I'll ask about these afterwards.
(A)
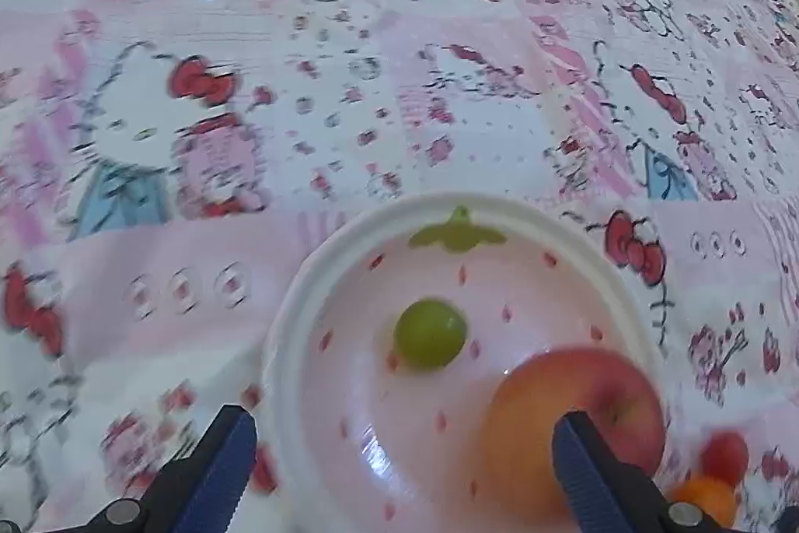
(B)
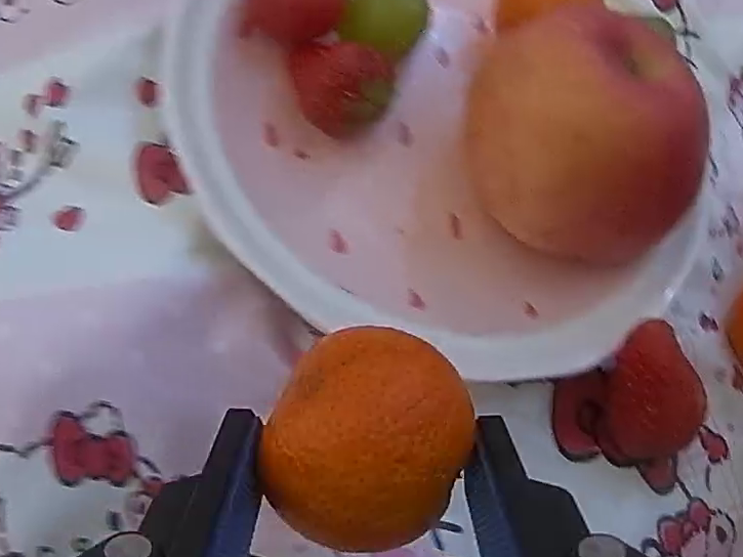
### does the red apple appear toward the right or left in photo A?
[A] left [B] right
[B] right

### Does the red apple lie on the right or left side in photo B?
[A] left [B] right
[B] right

